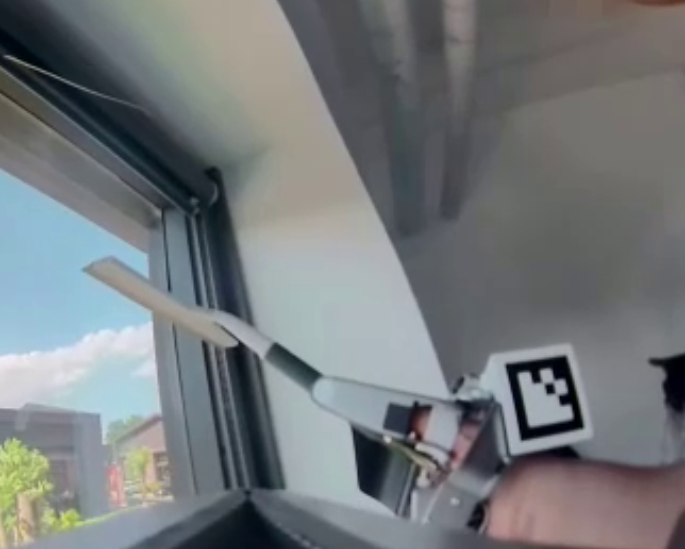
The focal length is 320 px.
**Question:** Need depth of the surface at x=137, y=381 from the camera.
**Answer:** It's roughly 40.0 centimetres from the lens.

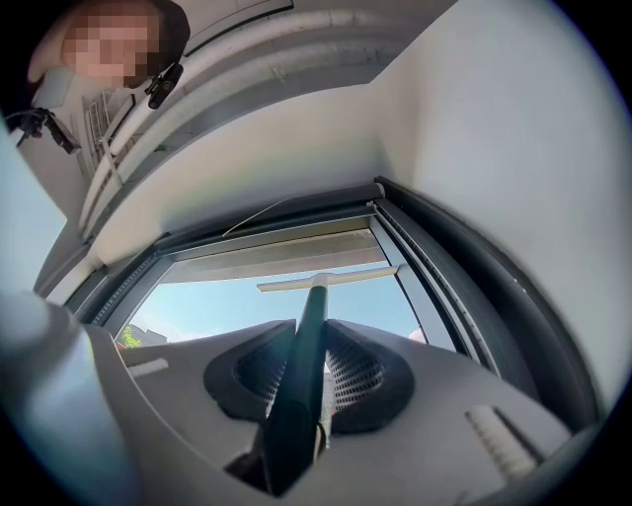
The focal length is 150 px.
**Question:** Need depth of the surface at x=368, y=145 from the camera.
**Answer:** It's roughly 32.9 centimetres from the lens.

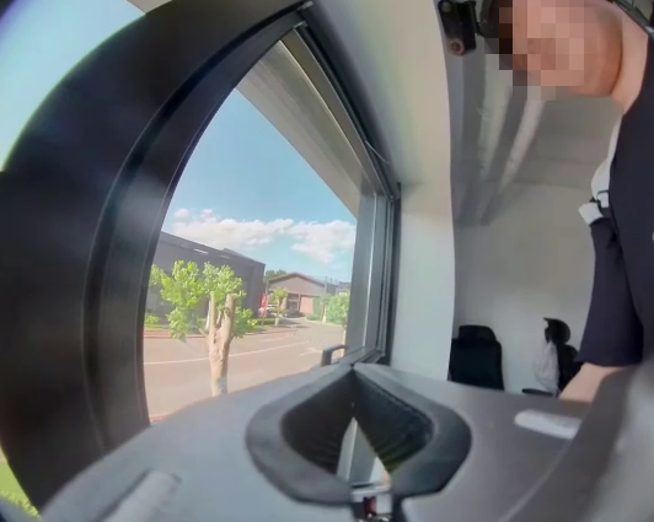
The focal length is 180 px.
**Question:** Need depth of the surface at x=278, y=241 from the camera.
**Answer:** It's roughly 49.7 centimetres from the lens.

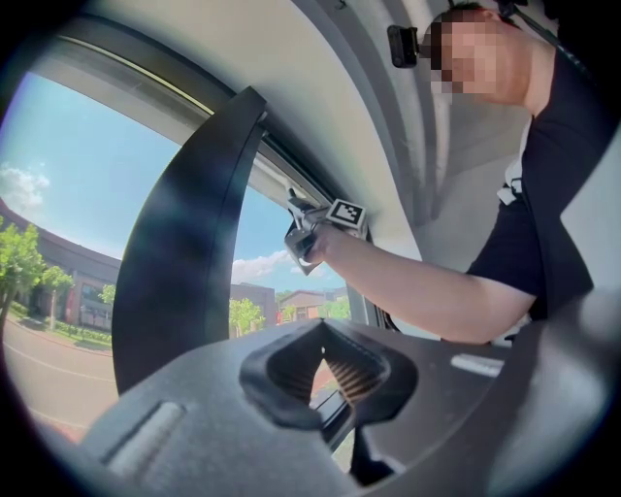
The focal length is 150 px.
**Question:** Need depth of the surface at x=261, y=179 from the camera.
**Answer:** It's roughly 47.8 centimetres from the lens.

